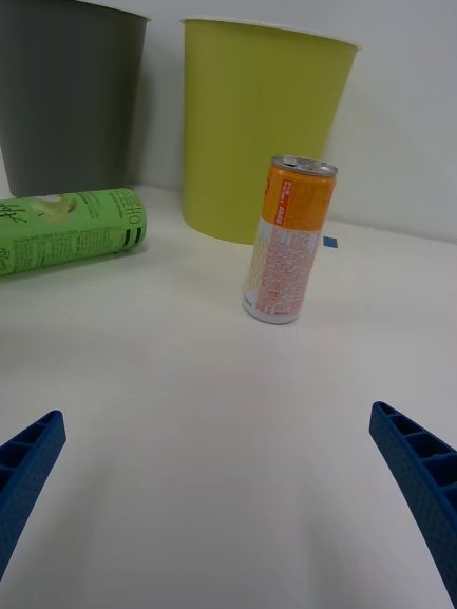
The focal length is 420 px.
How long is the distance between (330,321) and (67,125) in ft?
1.232

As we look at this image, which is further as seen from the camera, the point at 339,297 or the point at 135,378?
the point at 339,297

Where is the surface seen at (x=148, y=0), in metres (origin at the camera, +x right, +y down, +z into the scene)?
(-0.109, -0.412, 0.546)

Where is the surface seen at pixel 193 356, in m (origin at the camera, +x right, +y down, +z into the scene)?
(-0.026, 0.038, 0.309)

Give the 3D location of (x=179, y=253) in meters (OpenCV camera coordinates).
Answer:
(-0.055, -0.057, 0.462)

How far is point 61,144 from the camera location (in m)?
0.488

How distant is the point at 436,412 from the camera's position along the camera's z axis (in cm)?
29.8

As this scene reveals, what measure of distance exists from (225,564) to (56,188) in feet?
1.563

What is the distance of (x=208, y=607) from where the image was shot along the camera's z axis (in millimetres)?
169

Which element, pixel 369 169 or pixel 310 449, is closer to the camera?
pixel 310 449

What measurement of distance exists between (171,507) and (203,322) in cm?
16.9

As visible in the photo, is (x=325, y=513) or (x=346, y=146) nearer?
(x=325, y=513)

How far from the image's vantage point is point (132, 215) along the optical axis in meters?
0.409

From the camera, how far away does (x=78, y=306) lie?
341 mm

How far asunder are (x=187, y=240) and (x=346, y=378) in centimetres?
26.7

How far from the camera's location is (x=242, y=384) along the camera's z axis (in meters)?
0.290

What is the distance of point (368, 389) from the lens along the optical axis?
0.307m

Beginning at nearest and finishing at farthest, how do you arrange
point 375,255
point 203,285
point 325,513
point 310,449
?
point 325,513, point 310,449, point 203,285, point 375,255

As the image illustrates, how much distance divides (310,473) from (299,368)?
9.4 cm

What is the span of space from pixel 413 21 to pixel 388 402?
0.495 meters

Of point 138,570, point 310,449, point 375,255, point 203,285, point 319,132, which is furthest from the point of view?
point 375,255

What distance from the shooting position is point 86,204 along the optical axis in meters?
0.382

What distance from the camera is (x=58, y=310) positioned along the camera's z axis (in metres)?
0.331
